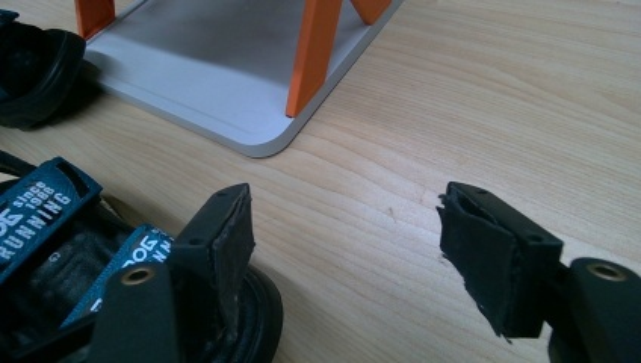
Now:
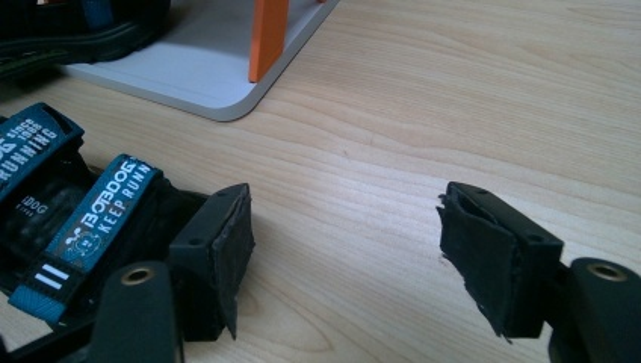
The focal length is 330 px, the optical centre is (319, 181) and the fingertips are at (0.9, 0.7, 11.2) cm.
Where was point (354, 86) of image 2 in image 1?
[403, 128]
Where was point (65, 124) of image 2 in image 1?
[81, 184]
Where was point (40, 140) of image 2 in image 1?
[51, 208]
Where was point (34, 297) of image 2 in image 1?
out of view
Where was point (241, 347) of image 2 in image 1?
out of view
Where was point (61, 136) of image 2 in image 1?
[75, 201]
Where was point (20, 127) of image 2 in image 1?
[29, 193]
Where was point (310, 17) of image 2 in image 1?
[356, 41]
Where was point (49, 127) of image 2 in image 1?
[62, 191]
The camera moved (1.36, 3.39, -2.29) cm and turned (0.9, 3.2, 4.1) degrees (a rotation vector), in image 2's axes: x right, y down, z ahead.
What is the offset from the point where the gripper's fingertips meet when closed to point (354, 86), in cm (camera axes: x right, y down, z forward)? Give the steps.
Same point in image 1: (403, 128)
Lens distortion: small
With the camera's turn undone = (403, 128) rotated by (-0.9, -3.2, -4.1) degrees = (380, 129)
Disparity in y = 129 − 86 = 43 px
Pixels from centre = 129 − 181 = -52 px
Depth = (focal length × move down − pixels from centre × move ahead) ÷ disparity = (330 × 3.39 − (-52) × (-2.29)) ÷ 43 = (1118.7 − 119.08) ÷ 43 = 999.62 ÷ 43 = 23.2 cm
Right of the camera = (x − centre x) × depth ÷ focal length = (354 − 319) × 23.2 ÷ 330 = 2.5 cm
Down from the camera = (y − centre y) × depth ÷ focal length = (86 − 181) × 23.2 ÷ 330 = -6.7 cm
Offset = (right, down, depth) − fingertips = (2.5, -6.7, 23.2) − (0.9, 0.7, 11.2) = (1.6, -7.4, 12.0) cm
Between the fingers? no
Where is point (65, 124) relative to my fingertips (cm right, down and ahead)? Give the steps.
Same point in image 1: (81, 184)
Lens distortion: small
With the camera's turn undone = (81, 184) rotated by (-0.9, -3.2, -4.1) degrees = (53, 208)
Disparity in y = 208 − 124 = 84 px
Pixels from centre = 208 − 181 = 27 px
Depth = (focal length × move down − pixels from centre × move ahead) ÷ disparity = (330 × 3.39 − 27 × (-2.29)) ÷ 84 = (1118.7 − (-61.83)) ÷ 84 = 1180.53 ÷ 84 = 14.1 cm
Right of the camera = (x − centre x) × depth ÷ focal length = (65 − 319) × 14.1 ÷ 330 = -10.9 cm
Down from the camera = (y − centre y) × depth ÷ focal length = (124 − 181) × 14.1 ÷ 330 = -2.4 cm
Offset = (right, down, depth) − fingertips = (-10.9, -2.4, 14.1) − (0.9, 0.7, 11.2) = (-11.8, -3.1, 2.9) cm
Between the fingers? no
